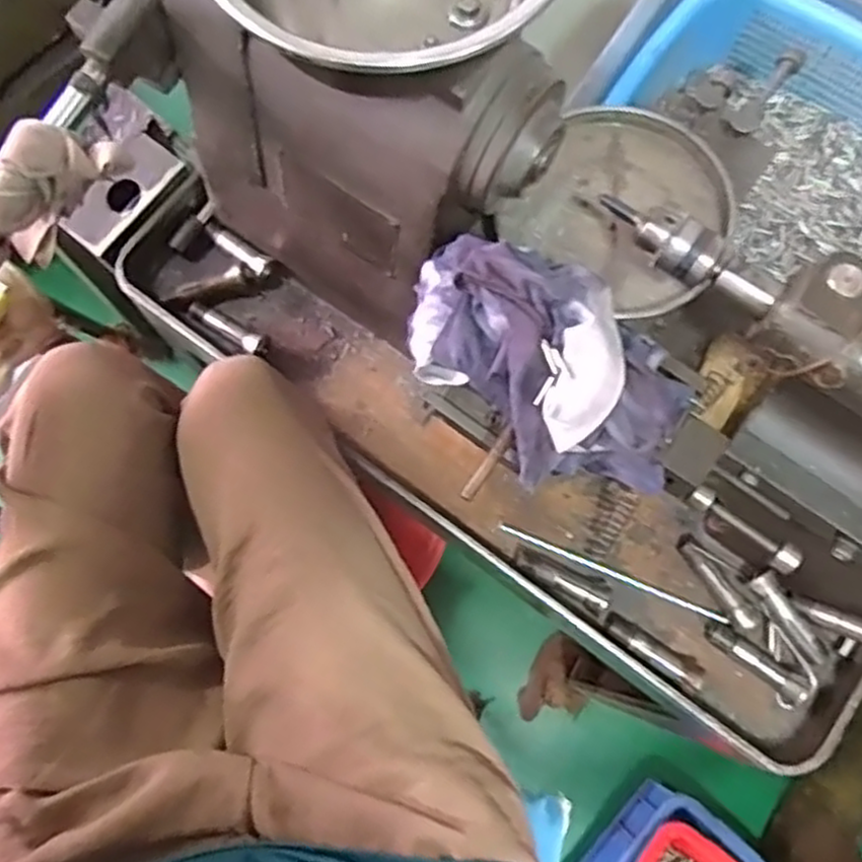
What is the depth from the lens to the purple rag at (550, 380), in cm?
40.1
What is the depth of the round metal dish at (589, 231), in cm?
47.7
